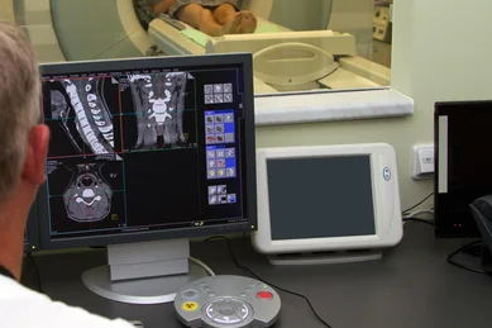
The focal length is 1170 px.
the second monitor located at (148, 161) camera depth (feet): 7.3
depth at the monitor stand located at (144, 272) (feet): 7.5
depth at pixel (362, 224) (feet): 7.7
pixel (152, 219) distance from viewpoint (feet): 7.4
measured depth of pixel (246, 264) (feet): 7.8
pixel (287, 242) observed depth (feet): 7.7
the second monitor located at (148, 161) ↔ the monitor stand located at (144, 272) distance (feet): 0.7
